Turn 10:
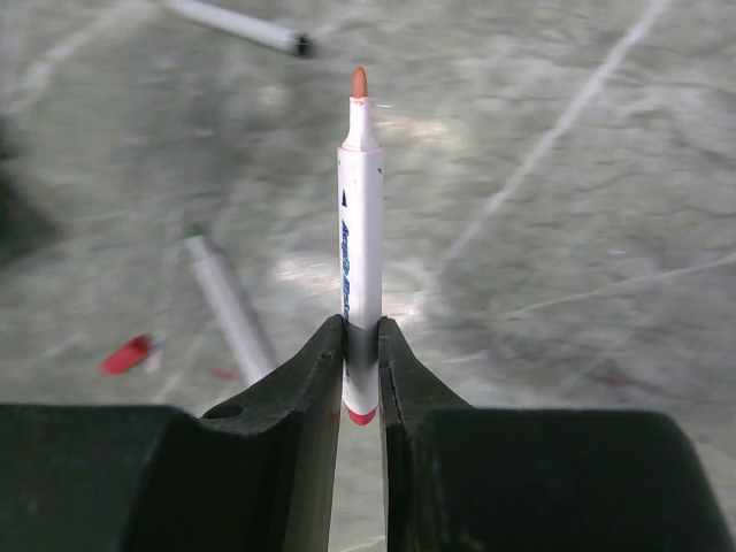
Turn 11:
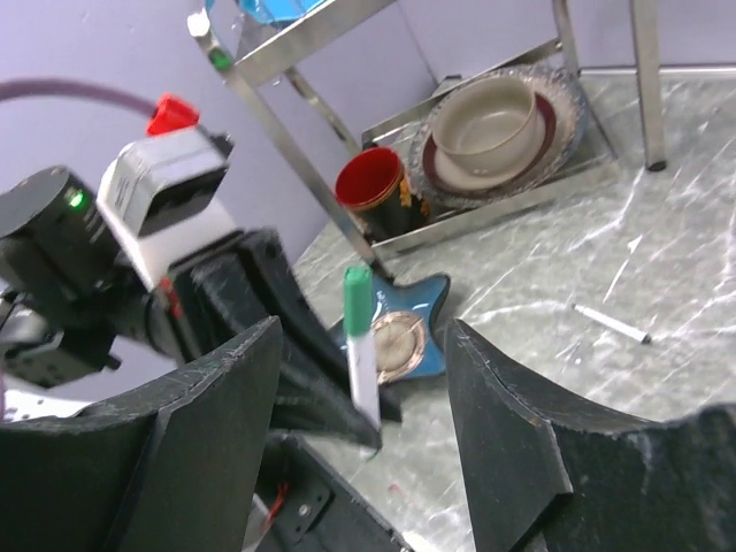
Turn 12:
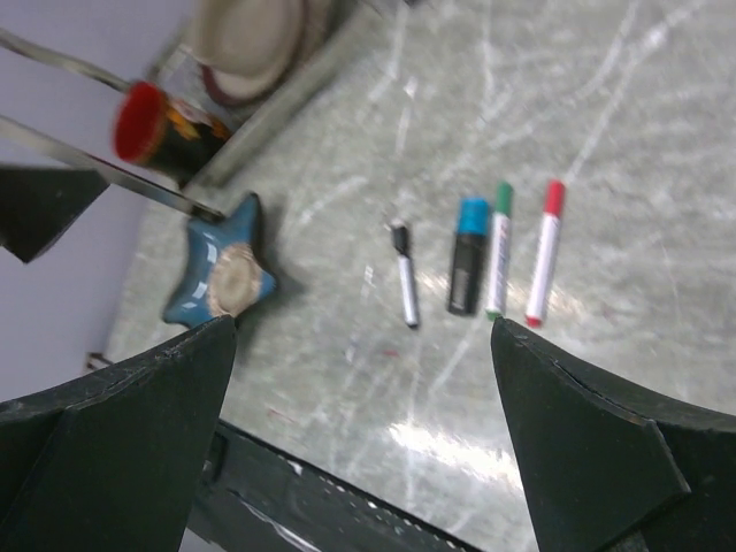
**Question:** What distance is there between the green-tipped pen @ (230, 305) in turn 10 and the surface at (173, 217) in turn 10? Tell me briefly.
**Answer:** Roughly 6.1 centimetres in a straight line.

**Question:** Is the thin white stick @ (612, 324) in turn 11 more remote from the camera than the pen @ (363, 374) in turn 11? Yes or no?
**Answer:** Yes.

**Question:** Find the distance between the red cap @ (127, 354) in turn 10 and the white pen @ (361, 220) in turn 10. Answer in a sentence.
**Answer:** I'd say 20.4 centimetres.

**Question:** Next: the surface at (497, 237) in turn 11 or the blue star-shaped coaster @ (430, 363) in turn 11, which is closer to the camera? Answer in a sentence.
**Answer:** The blue star-shaped coaster @ (430, 363) in turn 11 is closer.

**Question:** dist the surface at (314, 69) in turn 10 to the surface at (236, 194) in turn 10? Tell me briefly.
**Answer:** roughly 7.3 centimetres

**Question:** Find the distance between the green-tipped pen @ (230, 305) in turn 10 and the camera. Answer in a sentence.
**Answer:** It's about 23.4 centimetres away.

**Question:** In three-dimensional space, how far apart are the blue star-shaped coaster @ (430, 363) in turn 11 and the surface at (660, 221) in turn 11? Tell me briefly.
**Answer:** 31.8 centimetres

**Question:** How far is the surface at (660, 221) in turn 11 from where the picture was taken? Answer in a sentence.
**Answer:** The depth is 52.7 centimetres.

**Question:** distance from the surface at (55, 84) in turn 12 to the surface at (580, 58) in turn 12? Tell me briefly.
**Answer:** Somewhere around 73.1 centimetres.

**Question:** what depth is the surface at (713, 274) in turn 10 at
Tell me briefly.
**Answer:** Close to 16.9 centimetres.

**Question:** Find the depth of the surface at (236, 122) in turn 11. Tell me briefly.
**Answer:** Estimated at 71.4 centimetres.

